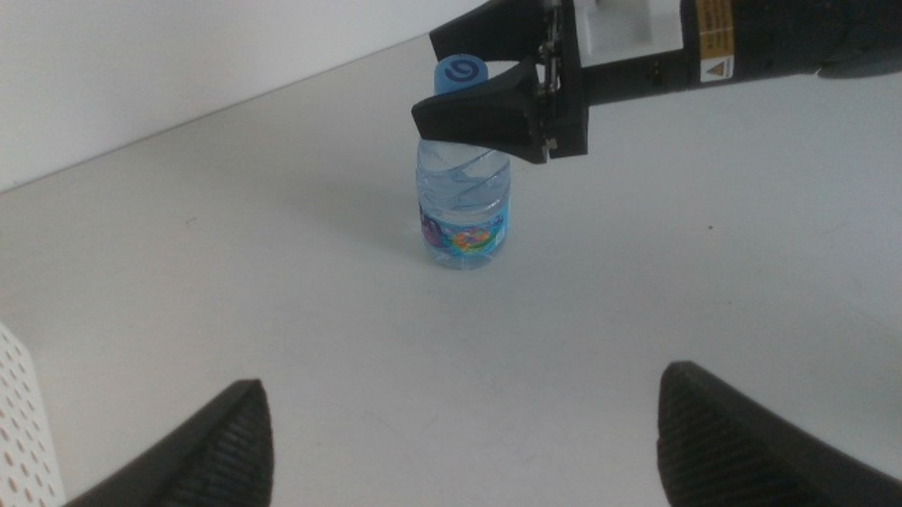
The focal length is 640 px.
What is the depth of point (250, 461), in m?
0.106
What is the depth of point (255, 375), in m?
0.439
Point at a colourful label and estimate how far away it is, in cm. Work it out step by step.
Position in the image: (464, 240)
Endpoints: (422, 232), (506, 230)
Span in the image = sqrt((506 - 422)**2 + (232 - 230)**2) = 84 px
True span ~ 6.1 cm
Distance from the camera = focal length * true span / span in the image = 640 * 6.1 / 84 = 46.5 cm
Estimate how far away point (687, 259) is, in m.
0.477
